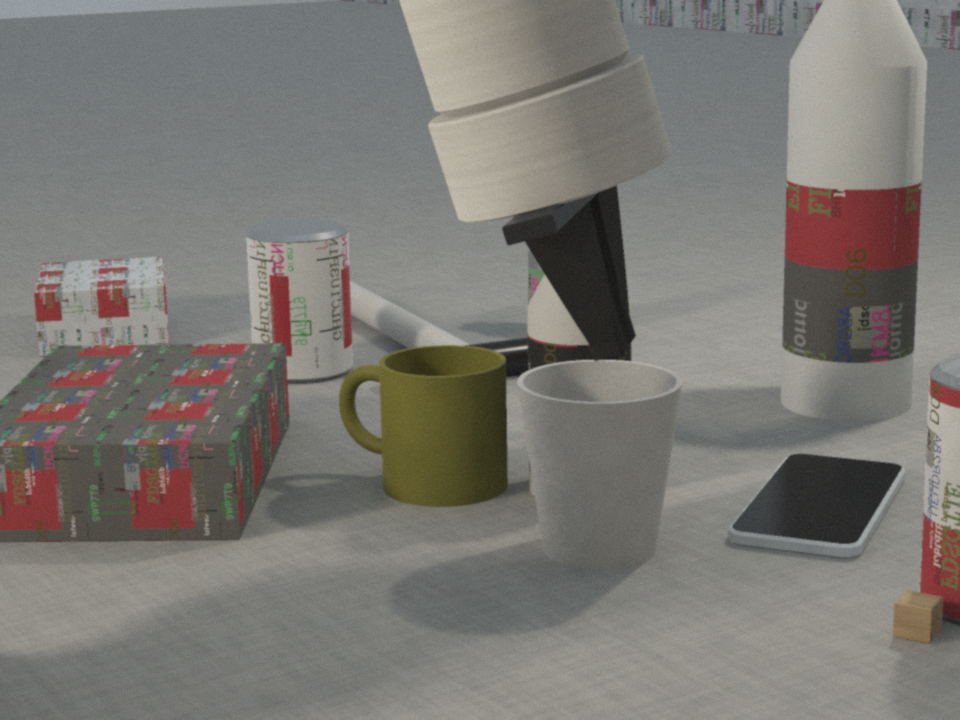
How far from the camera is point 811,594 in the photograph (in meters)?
0.896

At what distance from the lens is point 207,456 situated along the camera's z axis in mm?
973

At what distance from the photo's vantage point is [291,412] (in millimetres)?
1227

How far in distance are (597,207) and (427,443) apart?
0.476 metres

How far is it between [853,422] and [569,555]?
32.2cm

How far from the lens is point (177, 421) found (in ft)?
3.315

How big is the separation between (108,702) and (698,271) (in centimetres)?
96.8

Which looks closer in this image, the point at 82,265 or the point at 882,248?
the point at 882,248

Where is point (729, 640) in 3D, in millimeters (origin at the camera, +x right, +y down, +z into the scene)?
(118, 133, 843)

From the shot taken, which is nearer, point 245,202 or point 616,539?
point 616,539

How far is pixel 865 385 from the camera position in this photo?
46.38 inches

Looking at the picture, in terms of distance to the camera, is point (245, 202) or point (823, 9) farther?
point (245, 202)

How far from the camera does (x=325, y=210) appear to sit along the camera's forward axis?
2009 millimetres

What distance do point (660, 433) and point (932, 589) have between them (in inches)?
6.15

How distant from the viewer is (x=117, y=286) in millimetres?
1391

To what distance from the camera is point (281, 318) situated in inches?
50.51

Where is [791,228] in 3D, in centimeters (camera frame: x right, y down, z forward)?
(20.7, -8.7, 118.4)
